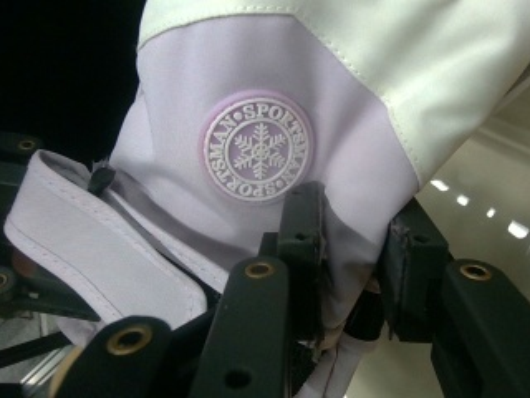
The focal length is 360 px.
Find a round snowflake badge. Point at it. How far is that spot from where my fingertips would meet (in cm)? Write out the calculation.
Where the fingertips would meet: pixel (339, 219), depth ≈ 11.2 cm
Round snowflake badge: pixel (259, 133), depth ≈ 8.1 cm
Forward = object depth − fingertip depth = 8.1 − 11.2 = -3.1 cm
Right of the fingertips ≈ -2.0 cm
Down from the fingertips ≈ -2.1 cm
Distance = √(forward² + right² + down²) = √((-3.1)² + (-2.0)² + (-2.1)²) = 4.2 cm
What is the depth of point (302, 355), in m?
0.08
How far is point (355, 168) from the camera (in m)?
0.08
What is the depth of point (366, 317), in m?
0.10
